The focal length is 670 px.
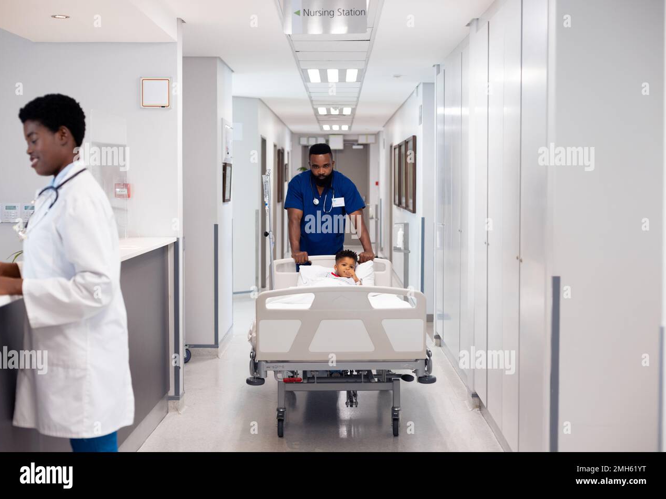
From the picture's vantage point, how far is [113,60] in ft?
15.2

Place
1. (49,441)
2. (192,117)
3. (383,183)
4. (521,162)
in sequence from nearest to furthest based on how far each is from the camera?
(49,441) → (521,162) → (192,117) → (383,183)

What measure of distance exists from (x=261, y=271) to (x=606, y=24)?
798 cm

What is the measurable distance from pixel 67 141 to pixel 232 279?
4.87 meters

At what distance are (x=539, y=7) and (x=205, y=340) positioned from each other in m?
4.35

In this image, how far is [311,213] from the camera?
5176 mm

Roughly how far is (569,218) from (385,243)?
11.5 meters

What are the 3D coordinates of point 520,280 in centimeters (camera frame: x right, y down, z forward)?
(99, 16, 350)

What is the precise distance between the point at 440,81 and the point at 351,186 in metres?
2.09

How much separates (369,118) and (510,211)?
9.33 metres

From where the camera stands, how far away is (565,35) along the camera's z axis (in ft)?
9.42

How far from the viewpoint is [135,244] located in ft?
13.6

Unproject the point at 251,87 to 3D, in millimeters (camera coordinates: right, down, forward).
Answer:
(-1017, -2028, 8359)

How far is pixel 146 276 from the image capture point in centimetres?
408

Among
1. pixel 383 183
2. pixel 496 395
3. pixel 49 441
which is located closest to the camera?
pixel 49 441

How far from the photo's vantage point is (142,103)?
15.2 feet

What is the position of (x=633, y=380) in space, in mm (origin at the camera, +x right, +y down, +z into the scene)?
(1331, 583, 2957)

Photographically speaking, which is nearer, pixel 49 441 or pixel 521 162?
pixel 49 441

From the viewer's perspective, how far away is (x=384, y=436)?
418 cm

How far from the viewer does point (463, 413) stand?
4.65m

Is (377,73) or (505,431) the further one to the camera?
(377,73)

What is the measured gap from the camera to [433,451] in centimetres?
392

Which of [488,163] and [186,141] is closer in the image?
[488,163]
